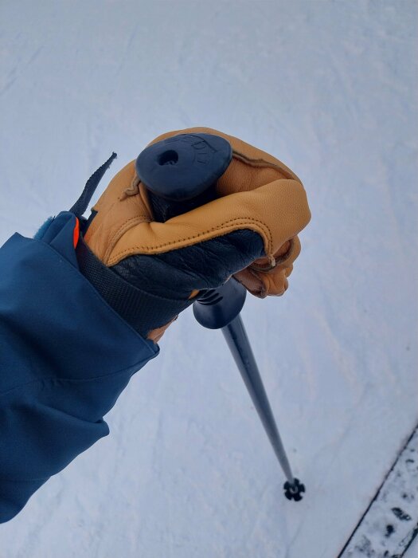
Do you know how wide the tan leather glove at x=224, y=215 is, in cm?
13 cm
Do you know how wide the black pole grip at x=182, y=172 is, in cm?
5 cm
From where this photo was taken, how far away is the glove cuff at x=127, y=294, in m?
0.43 m
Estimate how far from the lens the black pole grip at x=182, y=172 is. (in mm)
413 mm
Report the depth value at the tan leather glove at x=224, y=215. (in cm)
42 cm
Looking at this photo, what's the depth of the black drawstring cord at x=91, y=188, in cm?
50 cm
